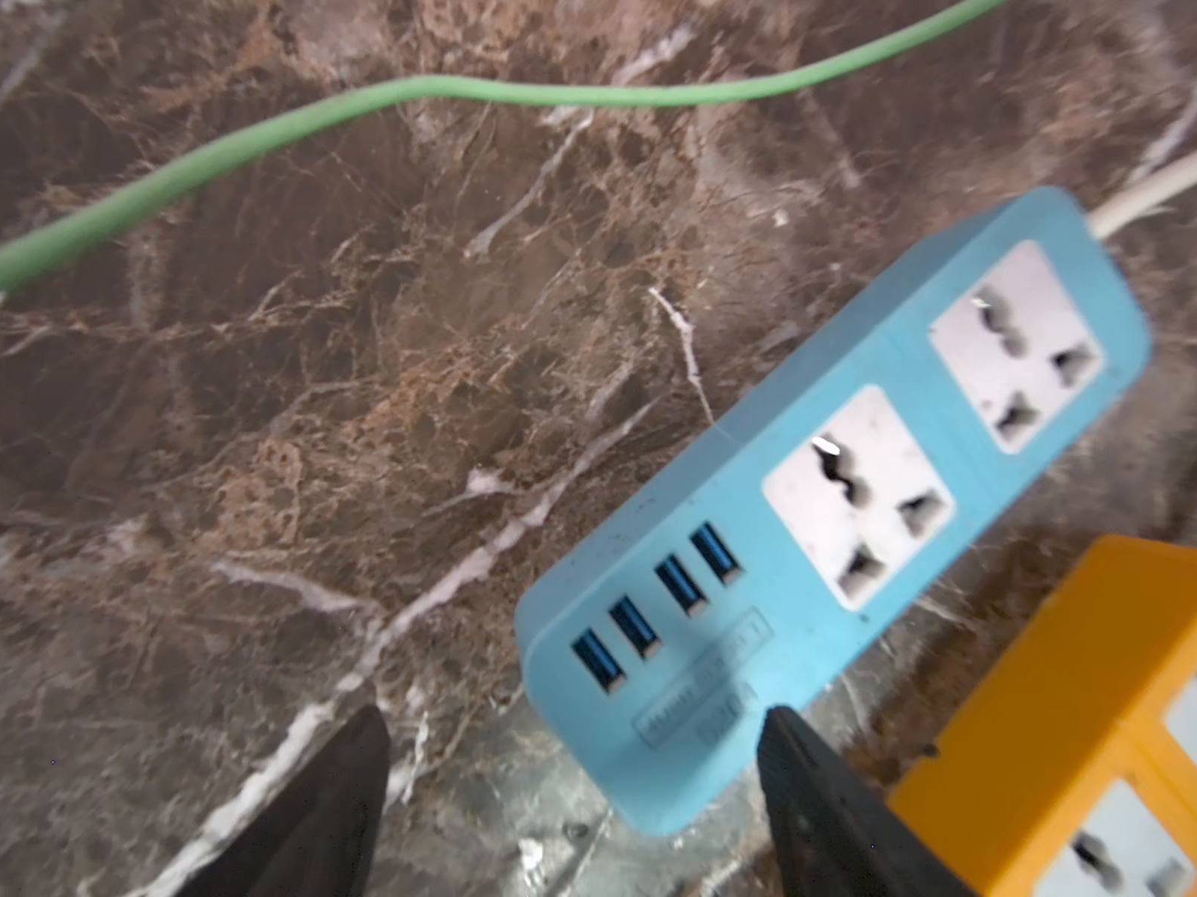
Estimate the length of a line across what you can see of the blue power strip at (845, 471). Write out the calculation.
True span ≈ 15.8 cm
Edge pixels: (568, 746), (1088, 232)
Span in pixels = sqrt((1088 - 568)^2 + (746 - 232)^2) = 731 px
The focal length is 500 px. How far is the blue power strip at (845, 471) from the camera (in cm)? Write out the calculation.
Distance from the camera = focal length * true span / span in pixels = 500 * 15.8 / 731 = 10.8 cm
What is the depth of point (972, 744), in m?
0.137
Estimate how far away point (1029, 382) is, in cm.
11.3
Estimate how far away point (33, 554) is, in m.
0.113
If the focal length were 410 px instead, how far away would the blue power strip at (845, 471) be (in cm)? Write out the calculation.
Distance from the camera = focal length * true span / span in pixels = 410 * 15.8 / 731 = 8.9 cm
